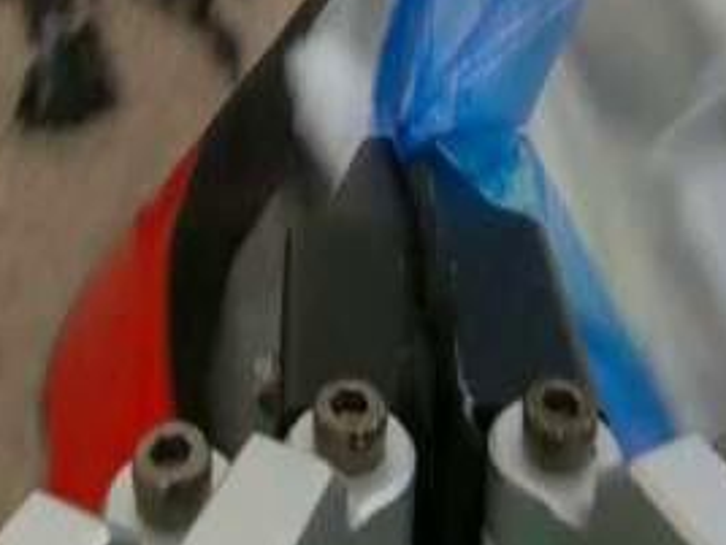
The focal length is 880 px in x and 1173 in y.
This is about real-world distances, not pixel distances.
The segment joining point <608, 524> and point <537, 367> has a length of 0.021 m.
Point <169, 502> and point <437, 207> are 0.051 m apart.
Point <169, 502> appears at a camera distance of 0.084 m.
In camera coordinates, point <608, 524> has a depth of 0.081 m.
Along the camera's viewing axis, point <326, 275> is 0.111 m out.
